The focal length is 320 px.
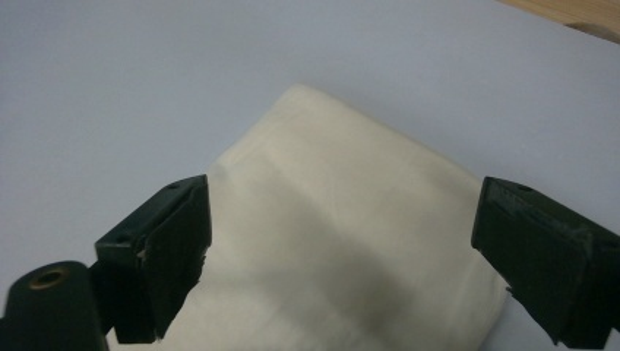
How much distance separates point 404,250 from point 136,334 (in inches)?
4.81

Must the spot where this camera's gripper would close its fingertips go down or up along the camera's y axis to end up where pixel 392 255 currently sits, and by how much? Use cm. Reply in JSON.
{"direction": "down", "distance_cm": 3.1}

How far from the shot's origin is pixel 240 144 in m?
0.200

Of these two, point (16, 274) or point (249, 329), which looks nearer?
point (249, 329)

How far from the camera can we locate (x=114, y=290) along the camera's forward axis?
63mm

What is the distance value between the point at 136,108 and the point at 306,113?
0.126 meters

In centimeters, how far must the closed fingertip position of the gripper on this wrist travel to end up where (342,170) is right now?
7.0

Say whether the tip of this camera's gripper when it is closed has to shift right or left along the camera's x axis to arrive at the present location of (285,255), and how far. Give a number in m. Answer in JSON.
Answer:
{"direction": "left", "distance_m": 0.021}

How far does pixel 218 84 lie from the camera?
0.746 ft

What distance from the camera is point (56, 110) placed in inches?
9.57

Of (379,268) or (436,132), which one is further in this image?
(436,132)

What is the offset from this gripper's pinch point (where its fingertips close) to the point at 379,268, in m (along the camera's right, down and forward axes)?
(0.025, 0.037, 0.042)

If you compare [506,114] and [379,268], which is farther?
[506,114]

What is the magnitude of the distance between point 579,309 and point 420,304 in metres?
0.088

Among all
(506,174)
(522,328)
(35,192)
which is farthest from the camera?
(35,192)

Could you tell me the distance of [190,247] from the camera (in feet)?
0.268

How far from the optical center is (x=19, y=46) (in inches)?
11.52

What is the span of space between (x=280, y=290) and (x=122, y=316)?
0.324 feet

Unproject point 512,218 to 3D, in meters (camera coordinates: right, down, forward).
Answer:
(0.051, 0.011, 0.079)

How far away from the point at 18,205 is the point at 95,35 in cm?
16.2

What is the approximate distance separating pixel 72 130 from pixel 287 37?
17.2 centimetres

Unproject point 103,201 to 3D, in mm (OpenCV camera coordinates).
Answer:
(-129, 16, 197)

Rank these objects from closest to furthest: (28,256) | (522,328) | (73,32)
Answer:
1. (522,328)
2. (28,256)
3. (73,32)

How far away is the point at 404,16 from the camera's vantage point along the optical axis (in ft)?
0.753

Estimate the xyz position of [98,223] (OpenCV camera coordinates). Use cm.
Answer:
(-12.7, 2.8, 19.0)

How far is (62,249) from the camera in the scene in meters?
0.186

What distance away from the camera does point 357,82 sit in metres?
0.208
